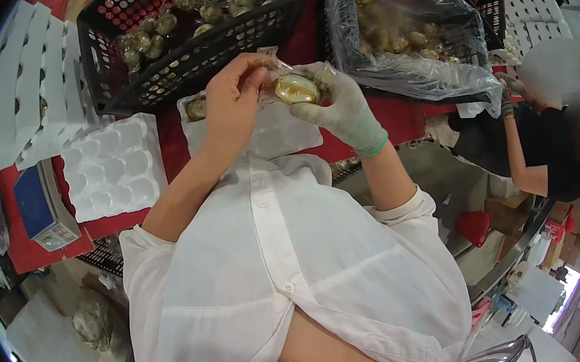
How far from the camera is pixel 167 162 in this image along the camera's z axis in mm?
552

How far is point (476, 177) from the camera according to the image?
1659 millimetres

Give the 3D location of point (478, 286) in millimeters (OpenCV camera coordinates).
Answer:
(1234, 699, 927)

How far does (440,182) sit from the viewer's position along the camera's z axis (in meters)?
1.54

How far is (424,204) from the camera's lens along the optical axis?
0.32 m

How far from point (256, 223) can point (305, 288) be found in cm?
8.0

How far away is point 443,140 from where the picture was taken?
68.8cm

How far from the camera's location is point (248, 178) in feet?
1.00

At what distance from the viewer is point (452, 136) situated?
26.02 inches

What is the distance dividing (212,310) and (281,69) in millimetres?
264

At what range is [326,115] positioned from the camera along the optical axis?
250 millimetres

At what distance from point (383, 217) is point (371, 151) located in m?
0.13

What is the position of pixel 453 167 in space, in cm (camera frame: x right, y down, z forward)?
(139.9, -12.2, 152.2)

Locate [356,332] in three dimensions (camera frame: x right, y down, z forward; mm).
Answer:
(52, 122, 141)

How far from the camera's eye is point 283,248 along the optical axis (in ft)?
0.65

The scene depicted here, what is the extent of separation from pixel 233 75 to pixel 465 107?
2.631 feet

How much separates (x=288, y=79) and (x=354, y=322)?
25.9cm
